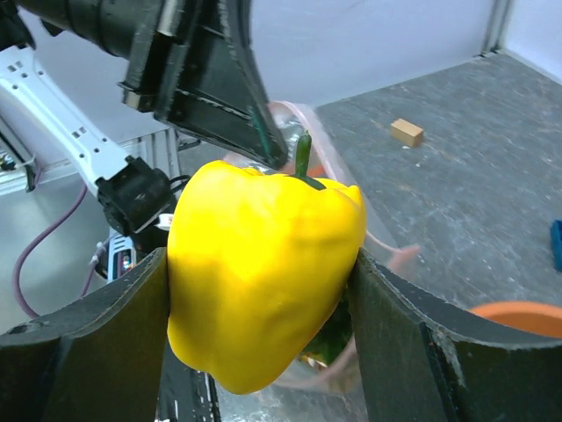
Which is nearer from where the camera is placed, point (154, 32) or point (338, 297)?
point (338, 297)

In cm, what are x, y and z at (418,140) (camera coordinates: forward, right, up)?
(63.9, 22.8, 11.7)

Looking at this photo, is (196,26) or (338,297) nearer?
(338,297)

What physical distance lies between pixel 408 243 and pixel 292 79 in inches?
17.40

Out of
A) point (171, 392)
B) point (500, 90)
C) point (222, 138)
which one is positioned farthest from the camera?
point (500, 90)

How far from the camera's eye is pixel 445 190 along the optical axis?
22.39 inches

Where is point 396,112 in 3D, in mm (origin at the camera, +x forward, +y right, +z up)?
(714, 214, 184)

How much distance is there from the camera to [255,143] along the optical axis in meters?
0.240

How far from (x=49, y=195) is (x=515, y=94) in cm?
88.2

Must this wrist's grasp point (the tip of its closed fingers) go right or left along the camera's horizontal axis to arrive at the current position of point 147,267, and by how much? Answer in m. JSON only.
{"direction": "left", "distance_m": 0.034}

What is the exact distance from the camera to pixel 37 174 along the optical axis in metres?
0.740

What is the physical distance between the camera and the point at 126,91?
21.4 cm

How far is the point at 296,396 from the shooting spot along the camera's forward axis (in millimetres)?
406

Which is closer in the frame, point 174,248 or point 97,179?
point 174,248

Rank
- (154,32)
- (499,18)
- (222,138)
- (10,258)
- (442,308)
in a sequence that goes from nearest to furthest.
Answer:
1. (442,308)
2. (154,32)
3. (222,138)
4. (10,258)
5. (499,18)

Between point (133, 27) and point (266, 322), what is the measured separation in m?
0.188

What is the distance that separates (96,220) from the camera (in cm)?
63.6

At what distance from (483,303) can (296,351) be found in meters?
0.387

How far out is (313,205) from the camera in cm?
12.0

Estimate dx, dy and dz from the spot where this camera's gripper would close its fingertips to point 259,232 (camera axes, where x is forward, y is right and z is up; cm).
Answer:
(-3.2, 0.1, 1.1)

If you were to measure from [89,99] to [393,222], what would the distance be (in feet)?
1.962

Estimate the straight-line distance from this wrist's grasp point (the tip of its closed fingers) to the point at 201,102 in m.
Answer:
0.128

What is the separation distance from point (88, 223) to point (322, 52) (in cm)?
55.0

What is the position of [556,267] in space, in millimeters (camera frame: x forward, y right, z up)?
(457, 325, -67)

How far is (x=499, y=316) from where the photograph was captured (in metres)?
0.265

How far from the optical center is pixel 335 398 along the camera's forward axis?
1.308 feet

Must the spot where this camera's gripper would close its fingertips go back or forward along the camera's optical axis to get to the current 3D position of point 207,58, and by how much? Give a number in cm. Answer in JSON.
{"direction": "forward", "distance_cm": 7.6}
